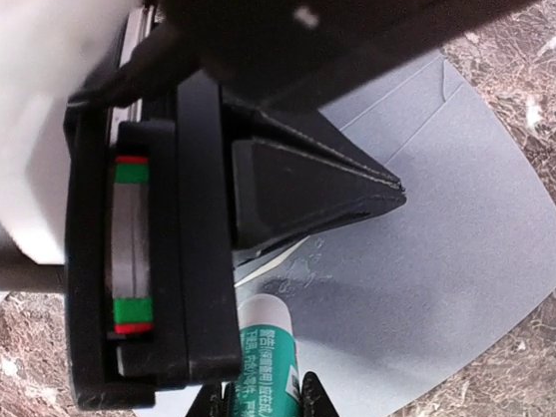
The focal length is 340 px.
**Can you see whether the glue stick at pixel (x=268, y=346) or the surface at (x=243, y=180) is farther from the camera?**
the glue stick at pixel (x=268, y=346)

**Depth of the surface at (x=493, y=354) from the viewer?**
0.117 metres

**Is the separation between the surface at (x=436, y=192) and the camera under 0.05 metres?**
no

